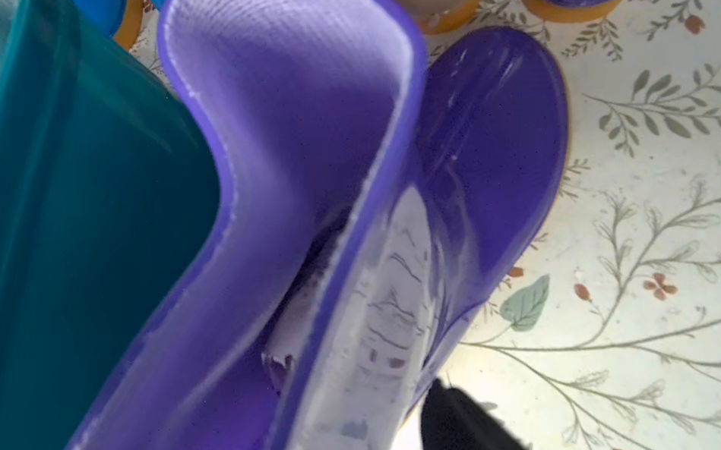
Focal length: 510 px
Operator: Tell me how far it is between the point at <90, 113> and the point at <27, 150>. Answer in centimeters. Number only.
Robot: 1.9
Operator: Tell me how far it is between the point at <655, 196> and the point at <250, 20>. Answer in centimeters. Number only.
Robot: 29.2
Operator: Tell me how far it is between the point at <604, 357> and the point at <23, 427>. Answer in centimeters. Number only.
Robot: 29.0
